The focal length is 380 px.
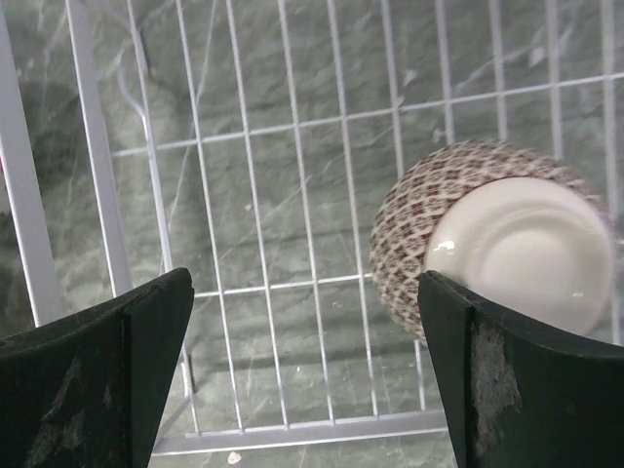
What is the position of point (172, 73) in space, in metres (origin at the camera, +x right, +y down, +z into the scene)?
(-0.096, -0.103, 0.248)

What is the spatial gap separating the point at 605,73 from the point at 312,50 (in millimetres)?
180

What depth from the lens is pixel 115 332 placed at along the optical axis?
0.306 feet

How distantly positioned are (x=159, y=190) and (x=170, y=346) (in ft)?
0.515

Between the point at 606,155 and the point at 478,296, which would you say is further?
the point at 606,155

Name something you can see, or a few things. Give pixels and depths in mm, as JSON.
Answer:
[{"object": "beige-brown bowl", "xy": [497, 244], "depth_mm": 139}]

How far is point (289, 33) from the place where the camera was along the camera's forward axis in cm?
24.0

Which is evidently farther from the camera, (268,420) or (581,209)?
(268,420)

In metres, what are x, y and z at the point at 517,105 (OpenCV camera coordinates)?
(0.123, -0.078, 0.236)

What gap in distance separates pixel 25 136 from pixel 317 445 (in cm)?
25.1

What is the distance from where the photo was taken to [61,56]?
251mm

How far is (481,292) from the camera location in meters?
0.141

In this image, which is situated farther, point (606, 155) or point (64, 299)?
point (64, 299)

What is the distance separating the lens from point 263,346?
0.264 meters

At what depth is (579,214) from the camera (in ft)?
0.447

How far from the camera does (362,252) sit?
252 mm

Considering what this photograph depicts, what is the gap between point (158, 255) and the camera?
262mm

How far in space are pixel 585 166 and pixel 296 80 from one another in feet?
0.620
